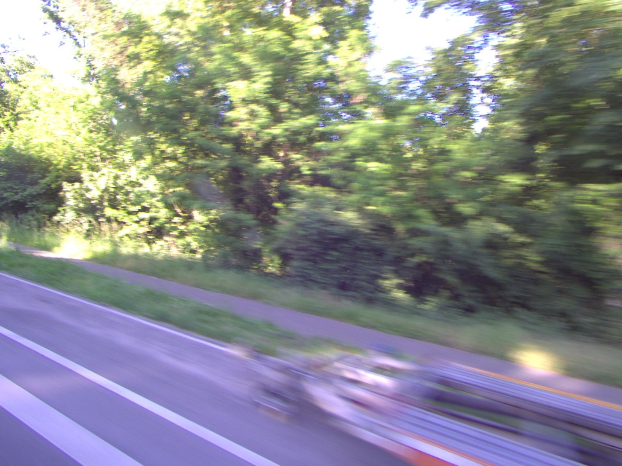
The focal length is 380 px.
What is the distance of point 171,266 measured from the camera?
1246cm

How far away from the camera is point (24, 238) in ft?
53.9

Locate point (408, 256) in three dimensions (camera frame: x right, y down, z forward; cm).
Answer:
(279, 65, 1103)

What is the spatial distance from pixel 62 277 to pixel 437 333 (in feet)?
28.3

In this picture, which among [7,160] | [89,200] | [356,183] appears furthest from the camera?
[7,160]

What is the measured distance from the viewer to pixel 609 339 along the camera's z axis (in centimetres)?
878

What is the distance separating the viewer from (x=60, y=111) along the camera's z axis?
61.4 ft

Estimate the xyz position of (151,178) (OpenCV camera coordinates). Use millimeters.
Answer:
(-6930, -2295, 16508)

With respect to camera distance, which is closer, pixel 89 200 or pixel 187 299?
pixel 187 299

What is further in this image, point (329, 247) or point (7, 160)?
point (7, 160)

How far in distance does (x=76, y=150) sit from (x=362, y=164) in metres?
15.8

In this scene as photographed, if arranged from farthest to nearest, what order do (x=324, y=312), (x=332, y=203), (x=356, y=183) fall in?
1. (x=332, y=203)
2. (x=356, y=183)
3. (x=324, y=312)

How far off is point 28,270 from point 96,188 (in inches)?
334

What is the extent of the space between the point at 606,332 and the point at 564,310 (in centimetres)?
90

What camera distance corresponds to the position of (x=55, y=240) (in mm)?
15635

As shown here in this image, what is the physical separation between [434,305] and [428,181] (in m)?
3.20

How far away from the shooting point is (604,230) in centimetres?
867

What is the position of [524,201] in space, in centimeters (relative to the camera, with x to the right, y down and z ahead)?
(694, -98, 1276)

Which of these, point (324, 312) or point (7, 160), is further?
point (7, 160)

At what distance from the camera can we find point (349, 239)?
10.1m

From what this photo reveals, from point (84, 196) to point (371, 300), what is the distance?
14098mm

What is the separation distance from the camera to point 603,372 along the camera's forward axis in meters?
6.68

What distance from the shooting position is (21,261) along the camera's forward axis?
10.1 metres
